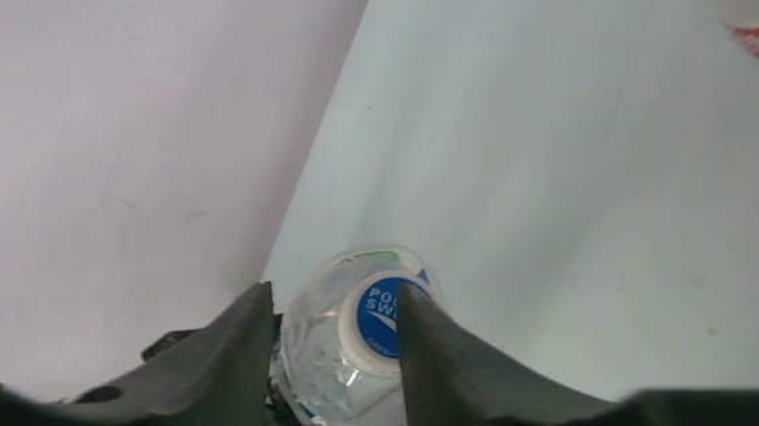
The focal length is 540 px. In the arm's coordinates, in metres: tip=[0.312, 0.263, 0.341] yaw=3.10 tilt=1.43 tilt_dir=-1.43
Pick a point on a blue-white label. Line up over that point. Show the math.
Blue-white label: at (378, 303)
Where the gripper would land: (747, 400)
Offset right in the image: about -0.004 m
Offset up in the image: about 0.003 m
Image right, in the arm's axes = (cos(yaw), sin(yaw)) = (cos(3.10), sin(3.10)) = (-0.999, 0.042)
Image up, in the arm's axes = (-sin(yaw), cos(yaw)) = (-0.042, -0.999)
Move = offset right * image right + offset up * image up = -0.004 * (-0.999, 0.042) + 0.003 * (-0.042, -0.999) = (0.004, -0.003) m
Goal = tip + move = (0.312, 0.263) + (0.004, -0.003) = (0.316, 0.260) m
Distance to move = sqrt(0.004^2 + (-0.003)^2) = 0.005 m
Lined up to begin with (within 0.02 m)? 0.005 < 0.02, so yes
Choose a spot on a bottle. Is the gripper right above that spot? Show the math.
Bottle: at (336, 372)
Where the gripper would land: (747, 400)
Offset right in the image: about -0.031 m
Offset up in the image: about -0.013 m, ignoring height (the point only appears above the landing spot because of the viewpoint)
Image right, in the arm's axes = (cos(yaw), sin(yaw)) = (cos(3.10), sin(3.10)) = (-0.999, 0.042)
Image up, in the arm's axes = (-sin(yaw), cos(yaw)) = (-0.042, -0.999)
Move = offset right * image right + offset up * image up = -0.031 * (-0.999, 0.042) + (-0.013) * (-0.042, -0.999) = (0.032, 0.012) m
Goal = tip + move = (0.312, 0.263) + (0.032, 0.012) = (0.344, 0.275) m
Distance to move = sqrt(0.032^2 + 0.012^2) = 0.034 m
Lined up (within 0.02 m)? 0.034 >= 0.02, so no
